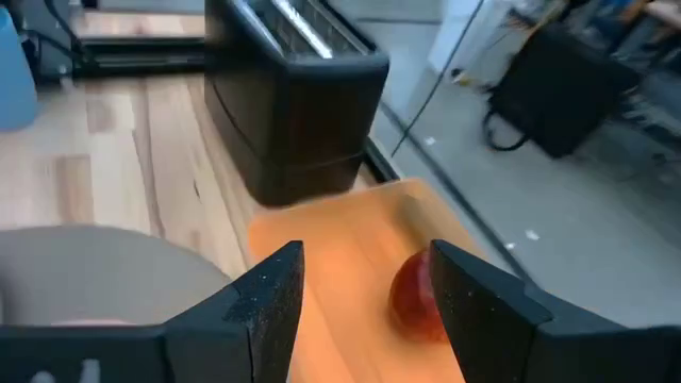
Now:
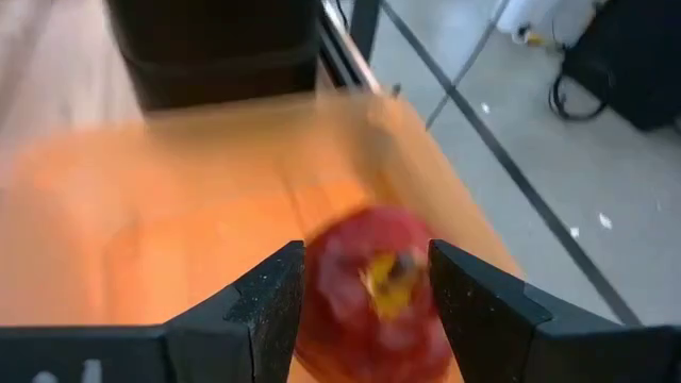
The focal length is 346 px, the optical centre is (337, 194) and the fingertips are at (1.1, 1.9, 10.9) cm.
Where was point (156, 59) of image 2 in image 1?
[280, 163]
